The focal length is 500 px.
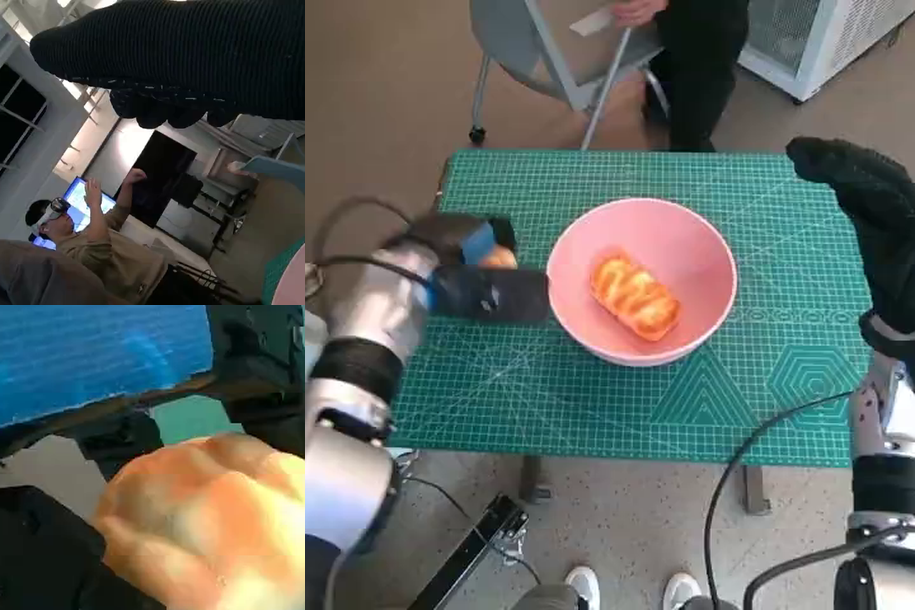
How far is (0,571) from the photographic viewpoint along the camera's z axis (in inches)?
3.19

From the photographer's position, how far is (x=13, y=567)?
0.083 metres

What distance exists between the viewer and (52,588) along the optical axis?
88mm

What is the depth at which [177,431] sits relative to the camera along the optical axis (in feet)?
1.076
